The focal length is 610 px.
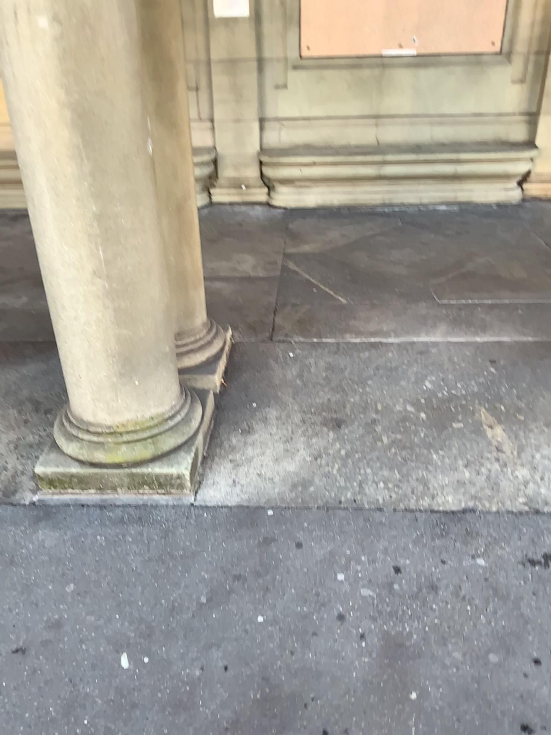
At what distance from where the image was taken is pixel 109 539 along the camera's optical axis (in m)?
2.06

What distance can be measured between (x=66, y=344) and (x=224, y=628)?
106cm

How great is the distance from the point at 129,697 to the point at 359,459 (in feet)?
3.87

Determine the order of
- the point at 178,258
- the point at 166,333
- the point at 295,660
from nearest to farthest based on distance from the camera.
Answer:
1. the point at 295,660
2. the point at 166,333
3. the point at 178,258

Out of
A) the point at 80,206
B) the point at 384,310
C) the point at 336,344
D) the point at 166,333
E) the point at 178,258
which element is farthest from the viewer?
the point at 384,310

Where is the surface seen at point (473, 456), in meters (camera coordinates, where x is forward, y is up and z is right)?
(2.39, -0.38, 0.79)

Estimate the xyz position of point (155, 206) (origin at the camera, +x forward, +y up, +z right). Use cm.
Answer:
(201, 51, -39)

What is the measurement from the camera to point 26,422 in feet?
8.77

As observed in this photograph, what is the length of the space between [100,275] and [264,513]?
98 centimetres

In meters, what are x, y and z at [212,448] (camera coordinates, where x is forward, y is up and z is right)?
(2.47, -0.36, -0.25)

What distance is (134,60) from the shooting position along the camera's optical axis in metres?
1.80

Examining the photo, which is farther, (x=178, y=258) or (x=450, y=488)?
(x=178, y=258)

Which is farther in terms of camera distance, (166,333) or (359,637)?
(166,333)

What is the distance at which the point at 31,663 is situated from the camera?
1678 millimetres

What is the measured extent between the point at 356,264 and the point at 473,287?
0.86 meters

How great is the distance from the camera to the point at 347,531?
2053 millimetres

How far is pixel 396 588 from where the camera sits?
6.06ft

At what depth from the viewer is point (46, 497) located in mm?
2271

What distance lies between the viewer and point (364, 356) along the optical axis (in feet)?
10.2

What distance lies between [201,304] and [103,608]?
145cm

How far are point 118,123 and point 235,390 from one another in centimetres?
139

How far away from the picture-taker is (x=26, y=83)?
1671 millimetres

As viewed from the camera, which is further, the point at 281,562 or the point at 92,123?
the point at 281,562
